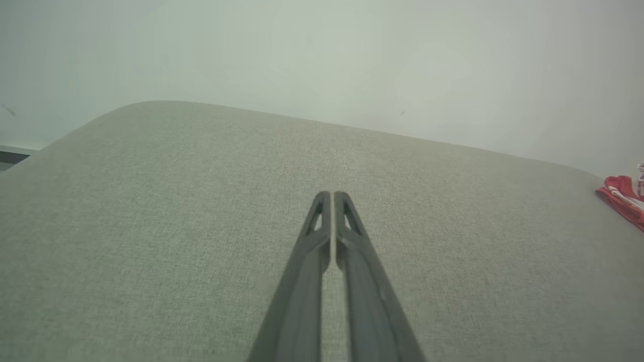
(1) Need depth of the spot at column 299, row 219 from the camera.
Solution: Approx. 23.1 cm.
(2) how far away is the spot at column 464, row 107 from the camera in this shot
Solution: Approx. 64.1 cm.
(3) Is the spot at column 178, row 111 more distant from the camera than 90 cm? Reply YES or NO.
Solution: NO.
